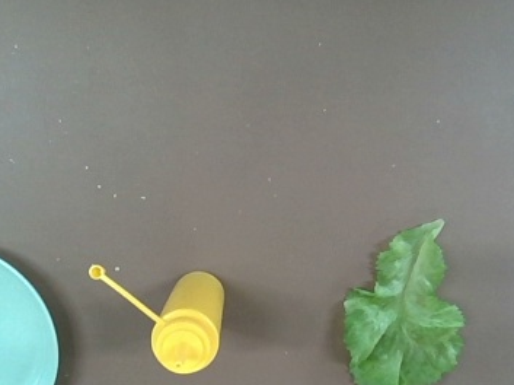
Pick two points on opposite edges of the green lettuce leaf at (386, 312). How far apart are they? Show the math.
Physical span: about 9.1 cm
Edge pixels: (346, 321), (442, 300)
Span in the image = sqrt((442 - 346)^2 + (321 - 300)^2) = 98 px
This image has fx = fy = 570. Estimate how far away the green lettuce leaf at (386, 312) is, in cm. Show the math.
Distance from the camera = focal length * physical span / span in the image = 570 * 9.1 / 98 = 52.9 cm
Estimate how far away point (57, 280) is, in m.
0.527
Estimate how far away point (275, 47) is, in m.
0.491
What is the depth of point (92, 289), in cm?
52.9
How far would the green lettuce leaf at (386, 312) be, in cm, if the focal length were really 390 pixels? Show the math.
Distance from the camera = focal length * physical span / span in the image = 390 * 9.1 / 98 = 36.2 cm
